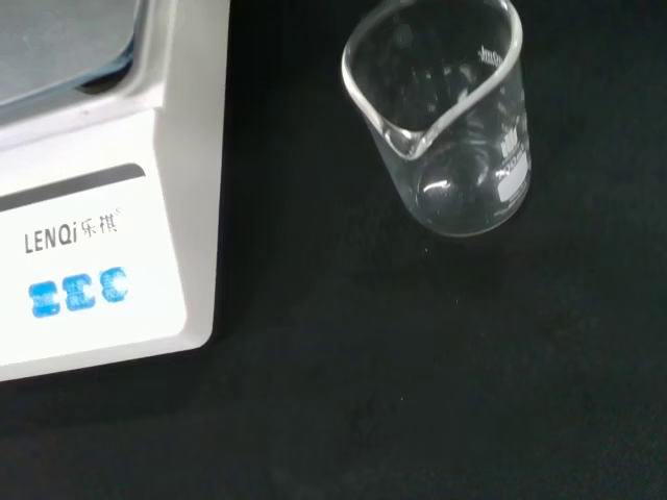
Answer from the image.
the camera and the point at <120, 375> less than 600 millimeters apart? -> Yes.
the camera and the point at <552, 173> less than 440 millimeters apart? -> Yes.
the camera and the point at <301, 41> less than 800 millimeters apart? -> Yes.
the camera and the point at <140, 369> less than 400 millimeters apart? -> Yes.
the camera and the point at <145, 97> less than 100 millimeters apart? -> No.
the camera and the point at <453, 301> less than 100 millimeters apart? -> No.
